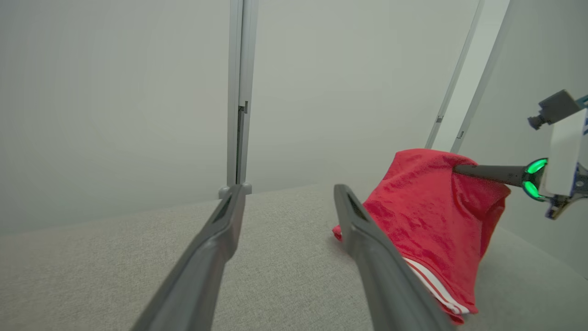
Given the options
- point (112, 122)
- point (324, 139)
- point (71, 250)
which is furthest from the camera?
point (324, 139)

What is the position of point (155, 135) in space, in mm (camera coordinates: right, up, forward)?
(-334, 97, 542)

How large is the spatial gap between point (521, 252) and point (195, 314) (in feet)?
1.817

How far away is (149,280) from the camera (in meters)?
0.233

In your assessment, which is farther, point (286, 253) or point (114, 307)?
point (286, 253)

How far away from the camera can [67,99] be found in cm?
42.9

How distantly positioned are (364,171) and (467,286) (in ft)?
2.588

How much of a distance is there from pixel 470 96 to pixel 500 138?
0.812ft

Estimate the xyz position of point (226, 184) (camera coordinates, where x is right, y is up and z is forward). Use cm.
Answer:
(-20.6, -2.8, 69.9)

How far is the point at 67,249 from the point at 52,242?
0.032 meters

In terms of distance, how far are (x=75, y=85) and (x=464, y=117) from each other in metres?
1.354

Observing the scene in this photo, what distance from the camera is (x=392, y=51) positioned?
0.799 m

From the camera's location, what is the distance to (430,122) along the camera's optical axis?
111.1cm

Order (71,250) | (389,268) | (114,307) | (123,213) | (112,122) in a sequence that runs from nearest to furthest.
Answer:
(389,268), (114,307), (71,250), (112,122), (123,213)

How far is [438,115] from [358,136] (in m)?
0.533

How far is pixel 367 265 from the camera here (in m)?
0.072

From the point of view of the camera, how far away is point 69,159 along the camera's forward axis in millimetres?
470

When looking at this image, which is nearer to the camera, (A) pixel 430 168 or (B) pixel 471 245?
(B) pixel 471 245

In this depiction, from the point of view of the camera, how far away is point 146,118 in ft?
1.698

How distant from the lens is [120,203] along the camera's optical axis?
1.849ft

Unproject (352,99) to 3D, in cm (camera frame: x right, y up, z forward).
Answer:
(21.1, 27.4, 81.0)

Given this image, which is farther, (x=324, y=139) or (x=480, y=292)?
(x=324, y=139)

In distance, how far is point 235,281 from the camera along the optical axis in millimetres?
245
